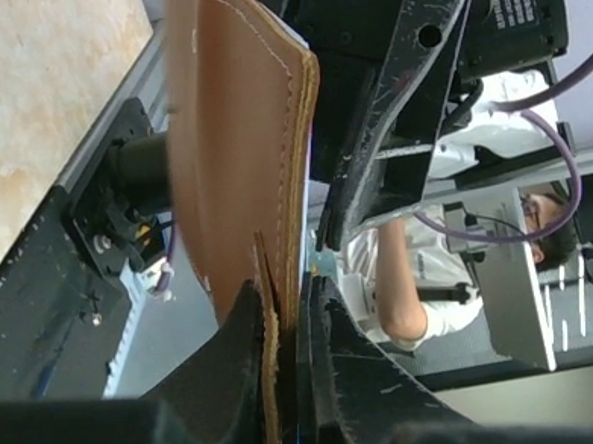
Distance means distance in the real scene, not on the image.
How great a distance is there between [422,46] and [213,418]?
0.565ft

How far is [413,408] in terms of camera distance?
81 millimetres

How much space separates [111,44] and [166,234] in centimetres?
17.6

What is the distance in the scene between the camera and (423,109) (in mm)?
242

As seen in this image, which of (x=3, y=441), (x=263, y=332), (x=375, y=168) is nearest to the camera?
(x=3, y=441)

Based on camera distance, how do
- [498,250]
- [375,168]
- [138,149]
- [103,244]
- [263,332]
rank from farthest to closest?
1. [498,250]
2. [138,149]
3. [103,244]
4. [375,168]
5. [263,332]

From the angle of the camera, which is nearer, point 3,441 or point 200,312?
point 3,441

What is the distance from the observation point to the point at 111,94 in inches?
21.90

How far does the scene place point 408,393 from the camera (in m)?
0.086

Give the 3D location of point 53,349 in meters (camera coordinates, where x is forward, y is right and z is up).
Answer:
(0.385, -0.143, -0.075)

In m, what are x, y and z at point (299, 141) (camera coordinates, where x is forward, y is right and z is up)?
(0.103, 0.000, 0.013)

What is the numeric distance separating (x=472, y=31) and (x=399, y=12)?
3.89 inches

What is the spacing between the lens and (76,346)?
40.6cm

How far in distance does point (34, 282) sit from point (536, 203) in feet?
2.966

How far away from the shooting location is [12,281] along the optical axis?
362 millimetres

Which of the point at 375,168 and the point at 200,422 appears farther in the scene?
the point at 375,168

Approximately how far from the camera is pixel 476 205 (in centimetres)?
107.1

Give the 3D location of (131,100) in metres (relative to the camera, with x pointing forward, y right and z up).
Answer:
(0.575, -0.146, 0.107)

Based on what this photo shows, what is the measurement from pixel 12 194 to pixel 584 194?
33.53 inches

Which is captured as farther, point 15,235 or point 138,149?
point 138,149

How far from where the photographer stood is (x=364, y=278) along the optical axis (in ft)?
4.811

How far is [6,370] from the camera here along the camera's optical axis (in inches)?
13.34

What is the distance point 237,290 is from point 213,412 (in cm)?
6.4
